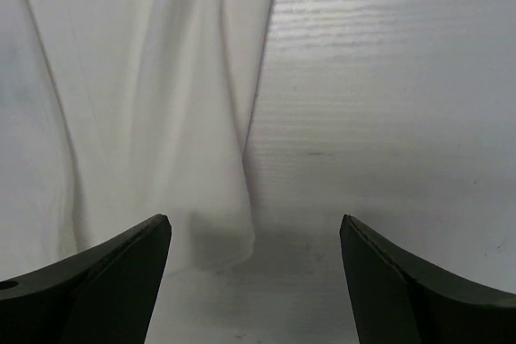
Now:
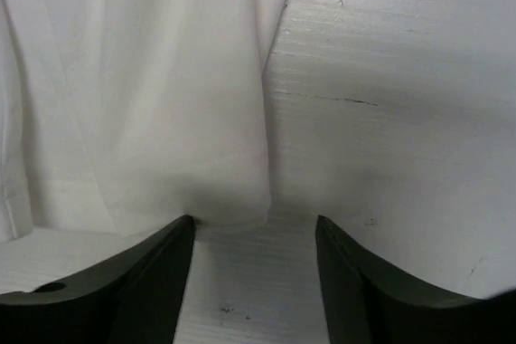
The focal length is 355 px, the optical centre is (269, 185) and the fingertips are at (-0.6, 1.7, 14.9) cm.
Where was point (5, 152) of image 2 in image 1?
[63, 220]
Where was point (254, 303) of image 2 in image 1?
[265, 328]
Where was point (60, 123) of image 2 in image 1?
[101, 195]
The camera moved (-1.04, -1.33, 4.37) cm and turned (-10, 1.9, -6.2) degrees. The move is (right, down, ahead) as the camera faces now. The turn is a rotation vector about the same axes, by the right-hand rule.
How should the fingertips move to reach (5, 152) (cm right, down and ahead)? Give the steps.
Same point in image 1: (63, 220)
Lens distortion: small
With the camera's turn undone = (63, 220) rotated by (10, -1.9, 6.2) degrees = (47, 134)
Parallax in x = 47 - 5 = 42 px
Pixels from centre = 47 - 269 = -222 px
Depth = (focal length * move right - pixels from centre * move ahead) / parallax = (355 * (-1.04) - (-222) * 4.37) / 42 = (-369.2 - (-970.14)) / 42 = 600.94 / 42 = 14.3 cm
Right of the camera: about -10.8 cm
Down from the camera: about -1.4 cm
Offset = (right, down, depth) - fingertips = (-10.8, -1.4, 14.3) - (-0.6, 1.7, 14.9) = (-10.2, -3.1, -0.6) cm
Between the fingers? no
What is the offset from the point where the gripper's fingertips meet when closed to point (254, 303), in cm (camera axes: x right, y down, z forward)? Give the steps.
Same point in image 1: (265, 328)
Lens distortion: small
With the camera's turn undone = (265, 328) rotated by (10, -1.9, 6.2) degrees = (242, 259)
Parallax in y = 259 - 303 = -44 px
Pixels from centre = 259 - 185 = 74 px
Depth = (focal length * move down - pixels from centre * move ahead) / parallax = (355 * (-1.33) - 74 * 4.37) / (-44) = (-472.15 - 323.38) / (-44) = -795.53 / (-44) = 18.1 cm
Right of the camera = (x - centre x) * depth / focal length = (254 - 269) * 18.1 / 355 = -0.8 cm
Down from the camera = (y - centre y) * depth / focal length = (303 - 185) * 18.1 / 355 = 6.0 cm
Offset = (right, down, depth) - fingertips = (-0.8, 6.0, 18.1) - (-0.6, 1.7, 14.9) = (-0.2, 4.3, 3.2) cm
Between the fingers? no
